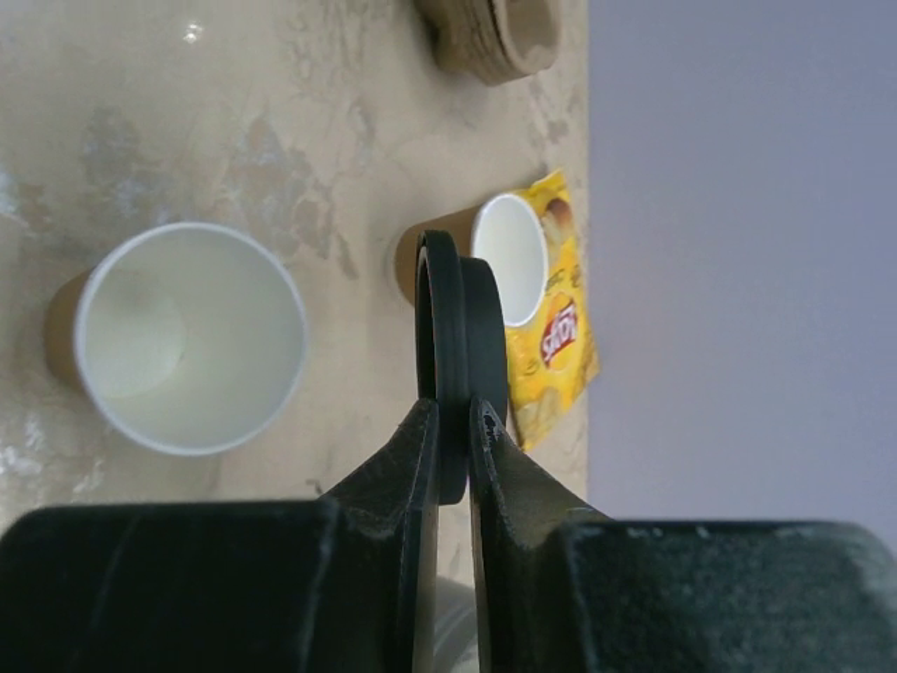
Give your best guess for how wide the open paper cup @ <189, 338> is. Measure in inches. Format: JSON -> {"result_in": 3.4}
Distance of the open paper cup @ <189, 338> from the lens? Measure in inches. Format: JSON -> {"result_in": 11.1}
